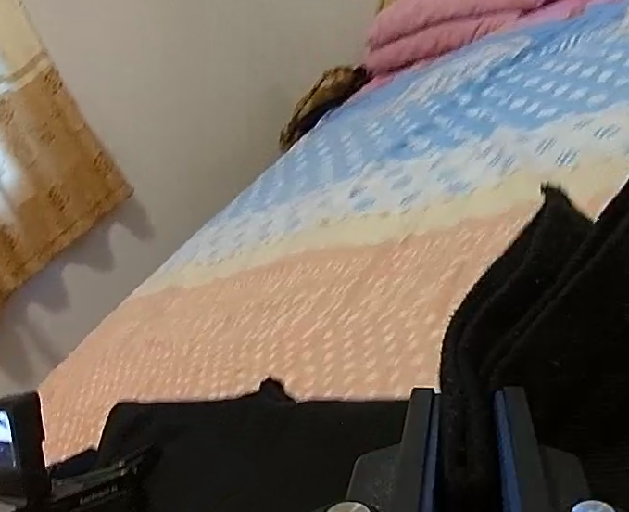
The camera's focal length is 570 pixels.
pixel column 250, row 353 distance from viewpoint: 0.582 m
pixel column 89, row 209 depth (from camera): 1.839 m
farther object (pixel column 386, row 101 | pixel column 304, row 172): pixel column 386, row 101
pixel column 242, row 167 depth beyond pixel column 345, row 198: 1.549 m
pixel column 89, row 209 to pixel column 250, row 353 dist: 1.466 m
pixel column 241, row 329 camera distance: 0.648 m
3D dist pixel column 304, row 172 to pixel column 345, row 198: 0.378 m
